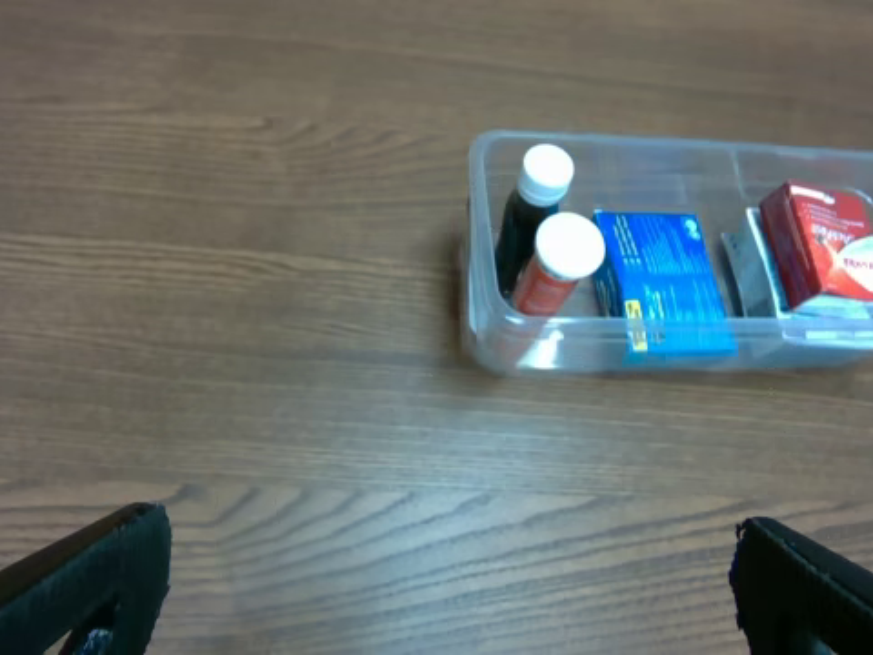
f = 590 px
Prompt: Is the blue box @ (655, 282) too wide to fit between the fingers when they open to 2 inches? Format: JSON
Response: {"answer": true}

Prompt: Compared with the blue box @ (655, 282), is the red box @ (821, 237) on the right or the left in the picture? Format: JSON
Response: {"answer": "right"}

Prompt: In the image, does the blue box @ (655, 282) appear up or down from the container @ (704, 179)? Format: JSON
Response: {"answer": "down"}

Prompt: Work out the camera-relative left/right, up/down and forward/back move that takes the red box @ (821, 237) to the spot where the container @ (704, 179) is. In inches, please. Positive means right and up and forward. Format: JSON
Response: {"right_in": -2.7, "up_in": 1.7, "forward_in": 0.7}

